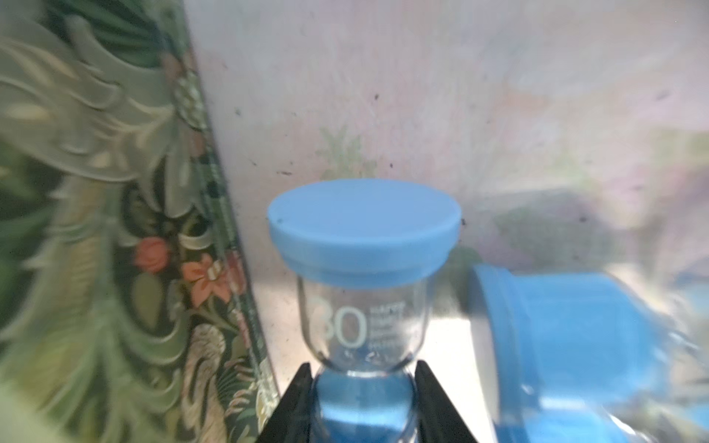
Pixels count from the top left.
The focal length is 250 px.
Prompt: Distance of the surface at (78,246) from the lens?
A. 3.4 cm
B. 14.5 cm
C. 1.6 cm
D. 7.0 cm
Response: D

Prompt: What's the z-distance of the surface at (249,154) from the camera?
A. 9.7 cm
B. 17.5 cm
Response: A

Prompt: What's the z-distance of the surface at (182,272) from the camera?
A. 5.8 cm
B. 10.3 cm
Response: B

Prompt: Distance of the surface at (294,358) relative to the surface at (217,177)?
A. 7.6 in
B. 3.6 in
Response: B

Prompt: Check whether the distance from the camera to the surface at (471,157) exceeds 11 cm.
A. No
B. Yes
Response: A

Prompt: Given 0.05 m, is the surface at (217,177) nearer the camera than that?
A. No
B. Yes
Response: A

